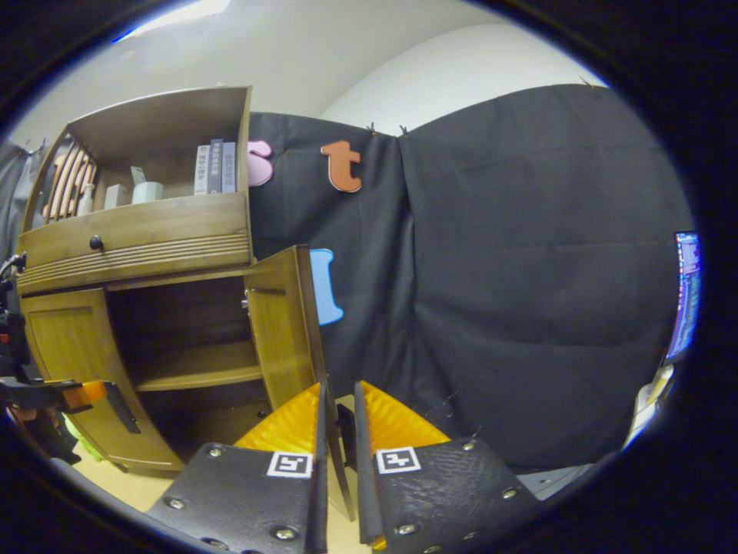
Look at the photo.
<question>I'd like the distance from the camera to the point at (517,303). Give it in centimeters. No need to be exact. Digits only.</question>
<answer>71</answer>
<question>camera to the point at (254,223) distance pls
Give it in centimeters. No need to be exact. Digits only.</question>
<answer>78</answer>
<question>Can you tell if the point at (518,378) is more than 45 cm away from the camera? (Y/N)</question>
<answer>Y</answer>
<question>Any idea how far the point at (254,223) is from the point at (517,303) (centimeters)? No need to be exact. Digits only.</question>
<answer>95</answer>
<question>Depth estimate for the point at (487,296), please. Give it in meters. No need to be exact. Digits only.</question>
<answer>0.80</answer>
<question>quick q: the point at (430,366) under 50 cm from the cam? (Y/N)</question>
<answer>N</answer>
